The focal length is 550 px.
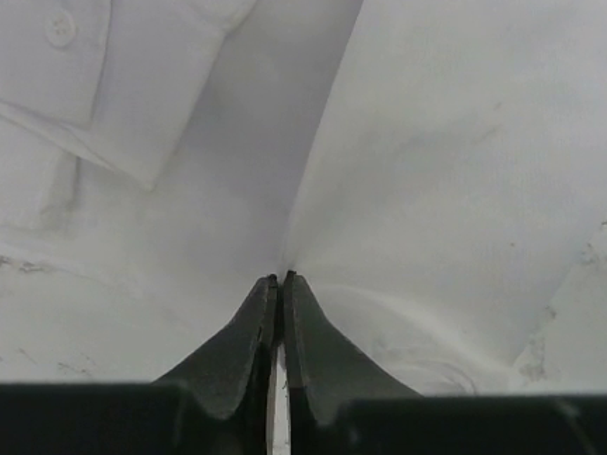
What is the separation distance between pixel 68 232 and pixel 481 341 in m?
0.163

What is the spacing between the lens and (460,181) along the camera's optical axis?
6.95 inches

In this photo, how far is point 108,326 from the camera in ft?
0.762

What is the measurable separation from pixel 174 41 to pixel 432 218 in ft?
0.333

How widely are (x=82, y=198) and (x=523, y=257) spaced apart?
0.528 ft

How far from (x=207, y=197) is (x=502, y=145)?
100 millimetres

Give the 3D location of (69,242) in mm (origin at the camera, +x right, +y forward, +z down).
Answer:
(-95, 219, 6)

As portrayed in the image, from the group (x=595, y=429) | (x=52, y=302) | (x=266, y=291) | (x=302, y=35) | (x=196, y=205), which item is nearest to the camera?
(x=595, y=429)

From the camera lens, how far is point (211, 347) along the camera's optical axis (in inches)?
3.66

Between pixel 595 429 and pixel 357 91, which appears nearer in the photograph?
pixel 595 429

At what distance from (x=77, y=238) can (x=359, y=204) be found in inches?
4.51

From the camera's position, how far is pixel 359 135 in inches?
6.89

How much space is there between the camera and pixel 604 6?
0.150 metres

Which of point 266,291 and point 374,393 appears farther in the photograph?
point 266,291

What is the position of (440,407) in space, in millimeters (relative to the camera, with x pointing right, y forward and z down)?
(8, 33, 11)

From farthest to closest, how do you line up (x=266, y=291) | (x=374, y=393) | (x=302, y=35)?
(x=302, y=35), (x=266, y=291), (x=374, y=393)

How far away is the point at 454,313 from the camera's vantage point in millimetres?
193

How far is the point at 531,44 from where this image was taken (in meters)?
0.157

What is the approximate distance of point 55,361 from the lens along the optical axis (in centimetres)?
24.8

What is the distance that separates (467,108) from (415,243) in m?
0.046

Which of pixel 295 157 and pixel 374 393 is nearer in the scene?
pixel 374 393

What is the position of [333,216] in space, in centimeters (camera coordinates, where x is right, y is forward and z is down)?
(1.0, 18.6, -0.4)

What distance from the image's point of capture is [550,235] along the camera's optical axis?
0.176m
